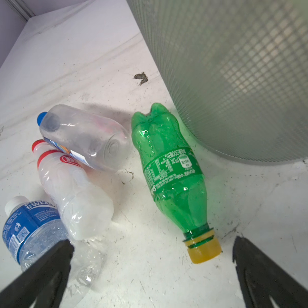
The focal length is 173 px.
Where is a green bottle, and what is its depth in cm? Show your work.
Pixel: (171, 170)
Edges: (151, 194), (202, 173)
Size in the image = √((202 − 151)² + (194 − 173)²) = 55 px
Physical size ≈ 5.4 cm
Distance from the camera = focal length × physical size ÷ size in the image = 173 × 5.4 ÷ 55 = 17.0 cm
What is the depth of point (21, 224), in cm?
20.5
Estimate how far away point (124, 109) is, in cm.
29.8
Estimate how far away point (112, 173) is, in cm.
25.5
